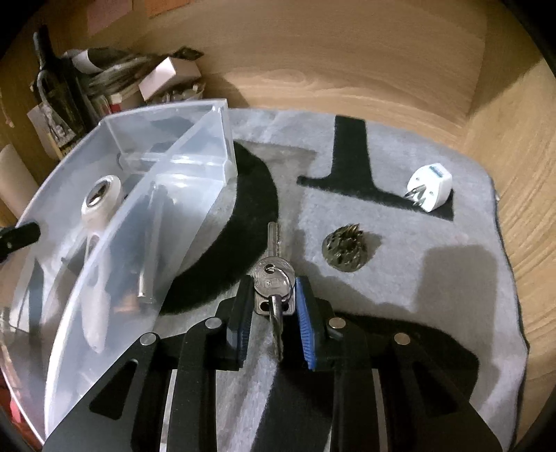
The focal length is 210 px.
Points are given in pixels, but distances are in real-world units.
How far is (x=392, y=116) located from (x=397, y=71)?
2.96 inches

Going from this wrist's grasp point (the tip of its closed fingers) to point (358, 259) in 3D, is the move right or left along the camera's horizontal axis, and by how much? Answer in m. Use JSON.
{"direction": "right", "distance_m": 0.055}

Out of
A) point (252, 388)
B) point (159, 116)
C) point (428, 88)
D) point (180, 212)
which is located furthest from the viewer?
point (428, 88)

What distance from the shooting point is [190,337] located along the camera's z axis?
2.65 inches

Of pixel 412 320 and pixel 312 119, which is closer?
pixel 412 320

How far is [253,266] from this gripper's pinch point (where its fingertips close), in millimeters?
24

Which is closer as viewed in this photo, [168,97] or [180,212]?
[180,212]

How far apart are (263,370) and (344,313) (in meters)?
0.06

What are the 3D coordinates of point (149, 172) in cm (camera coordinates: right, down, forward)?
(-6.1, -2.9, 9.2)

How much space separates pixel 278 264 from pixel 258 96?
0.28 m

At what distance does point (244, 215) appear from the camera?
0.553 ft

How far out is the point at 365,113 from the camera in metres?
0.27

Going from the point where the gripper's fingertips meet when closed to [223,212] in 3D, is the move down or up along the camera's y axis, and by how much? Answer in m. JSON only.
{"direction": "up", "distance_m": 0.051}

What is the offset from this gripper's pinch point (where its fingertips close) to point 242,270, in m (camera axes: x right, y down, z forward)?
(-0.021, -0.010, 0.013)

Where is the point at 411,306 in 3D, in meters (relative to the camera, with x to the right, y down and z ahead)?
(0.096, 0.052, 0.118)

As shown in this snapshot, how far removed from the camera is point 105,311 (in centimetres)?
7.4

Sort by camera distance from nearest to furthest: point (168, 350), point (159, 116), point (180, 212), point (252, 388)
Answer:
point (168, 350), point (252, 388), point (180, 212), point (159, 116)

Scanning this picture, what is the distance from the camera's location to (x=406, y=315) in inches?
4.54

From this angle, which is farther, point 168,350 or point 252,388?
point 252,388

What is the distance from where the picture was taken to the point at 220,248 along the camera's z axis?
152 millimetres

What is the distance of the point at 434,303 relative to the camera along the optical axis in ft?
0.38

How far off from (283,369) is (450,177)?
0.20 meters

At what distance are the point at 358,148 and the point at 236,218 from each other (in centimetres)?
15.6

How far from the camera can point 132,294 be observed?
9.6cm

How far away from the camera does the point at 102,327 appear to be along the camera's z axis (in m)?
0.07

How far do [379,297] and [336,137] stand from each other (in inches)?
7.05

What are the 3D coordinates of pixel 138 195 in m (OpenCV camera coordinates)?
(-0.064, -0.017, 0.087)
